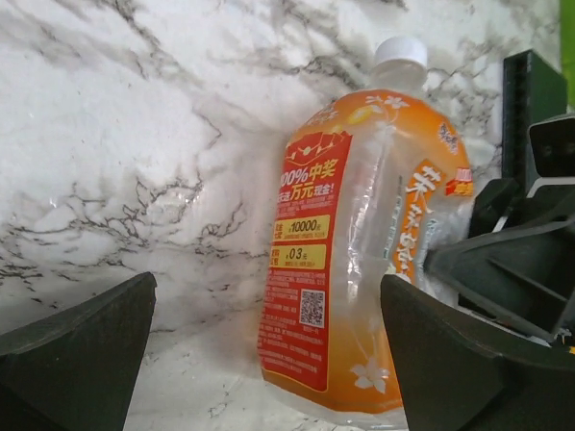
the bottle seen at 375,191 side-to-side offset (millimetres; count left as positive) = -44
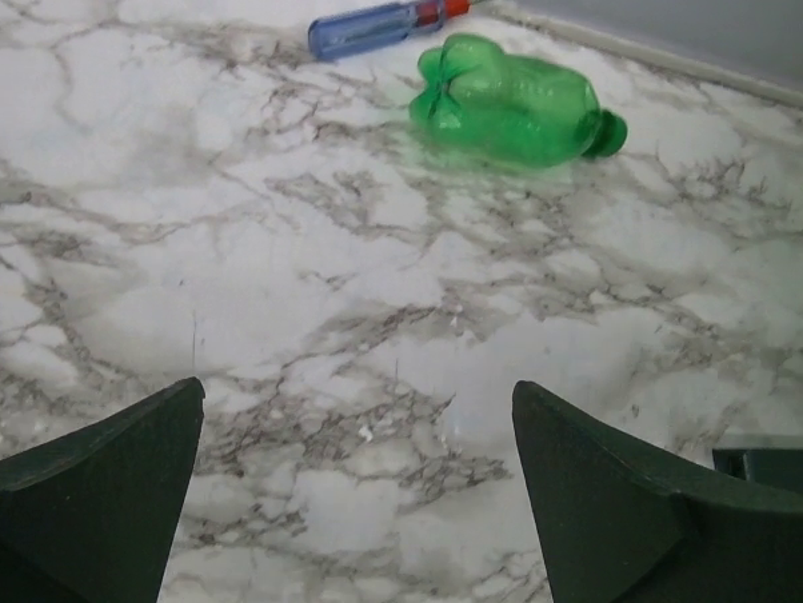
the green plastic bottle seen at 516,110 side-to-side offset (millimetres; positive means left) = -86
